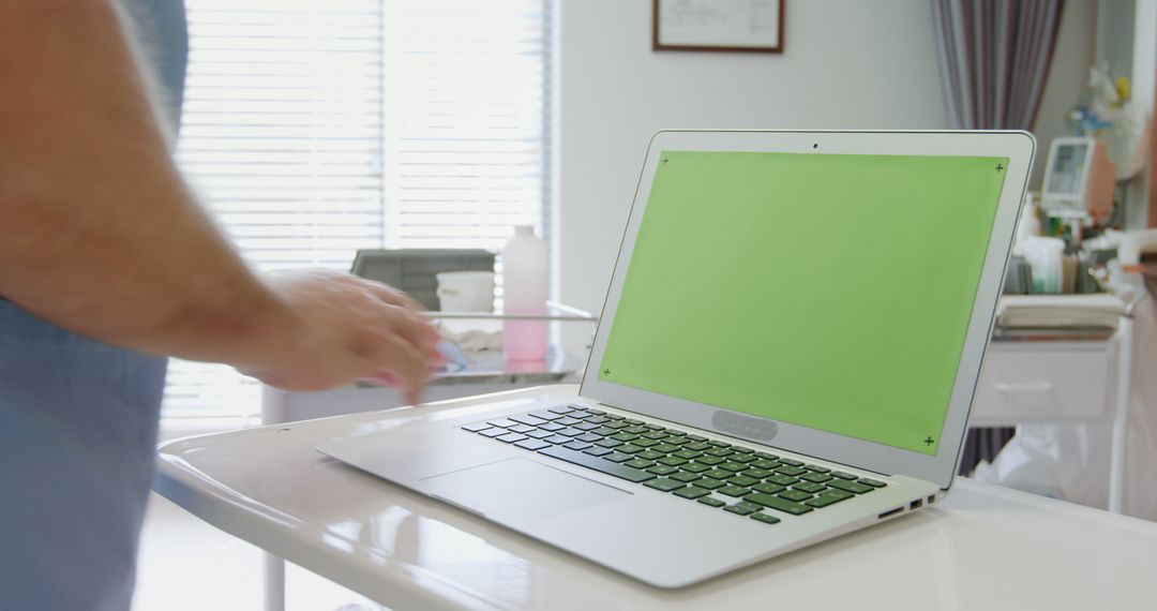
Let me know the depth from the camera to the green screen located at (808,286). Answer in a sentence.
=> Measured from the camera, the green screen located at (808,286) is 105.8 cm away.
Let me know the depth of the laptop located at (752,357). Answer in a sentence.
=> Measured from the camera, the laptop located at (752,357) is 107.9 cm away.
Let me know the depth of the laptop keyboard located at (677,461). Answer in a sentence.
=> Measured from the camera, the laptop keyboard located at (677,461) is 98.2 cm away.
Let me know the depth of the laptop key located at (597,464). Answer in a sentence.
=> Measured from the camera, the laptop key located at (597,464) is 97.1 cm away.
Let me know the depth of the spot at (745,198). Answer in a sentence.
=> Measured from the camera, the spot at (745,198) is 112.4 cm away.
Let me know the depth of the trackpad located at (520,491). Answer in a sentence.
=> Measured from the camera, the trackpad located at (520,491) is 92.7 cm away.
